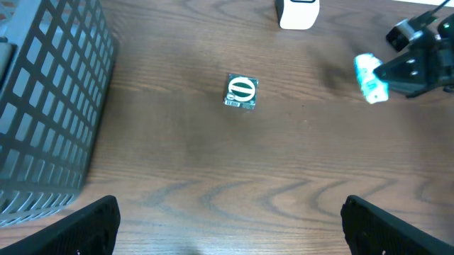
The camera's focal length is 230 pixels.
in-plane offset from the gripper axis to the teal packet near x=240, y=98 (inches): 0.9 to the right, 3.3 down
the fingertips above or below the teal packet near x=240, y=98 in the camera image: below
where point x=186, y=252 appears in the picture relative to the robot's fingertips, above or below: below
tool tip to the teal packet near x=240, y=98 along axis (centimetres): 38.2
